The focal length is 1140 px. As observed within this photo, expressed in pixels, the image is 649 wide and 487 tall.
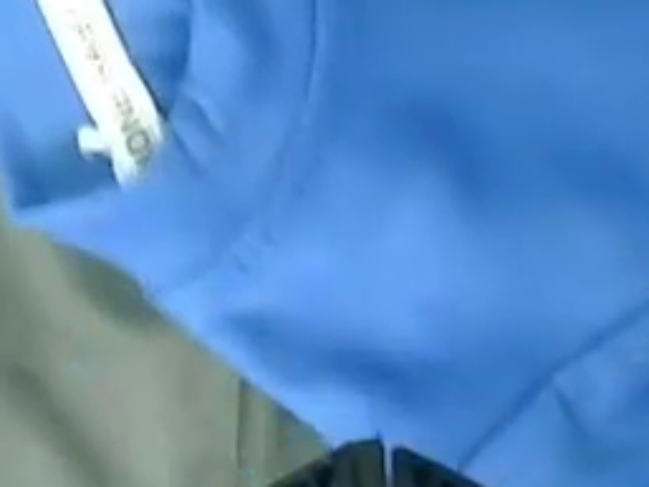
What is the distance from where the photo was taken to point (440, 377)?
0.191 metres

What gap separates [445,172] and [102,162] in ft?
0.180

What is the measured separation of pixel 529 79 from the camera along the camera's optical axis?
0.184 meters

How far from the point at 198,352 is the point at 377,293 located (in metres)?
0.041

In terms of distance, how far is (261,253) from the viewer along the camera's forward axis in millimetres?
185

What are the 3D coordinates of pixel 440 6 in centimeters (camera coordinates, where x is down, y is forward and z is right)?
(-3.8, 18.1, 1.8)

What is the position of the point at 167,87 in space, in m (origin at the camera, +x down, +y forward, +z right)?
(-0.025, 0.184, -0.024)

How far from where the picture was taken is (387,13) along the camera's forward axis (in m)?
0.180

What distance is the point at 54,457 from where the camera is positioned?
20.7 centimetres

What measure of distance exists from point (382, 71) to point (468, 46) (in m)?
0.015

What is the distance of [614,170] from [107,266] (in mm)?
89

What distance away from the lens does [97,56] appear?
0.186 m

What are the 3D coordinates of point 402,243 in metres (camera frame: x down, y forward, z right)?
(0.000, 0.183, 0.013)

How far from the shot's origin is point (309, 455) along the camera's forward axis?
0.210 meters

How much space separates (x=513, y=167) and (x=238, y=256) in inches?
1.84

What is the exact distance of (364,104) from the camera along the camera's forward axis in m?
0.181

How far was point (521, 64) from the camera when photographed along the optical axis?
0.183 m

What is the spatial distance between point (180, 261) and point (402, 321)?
37mm
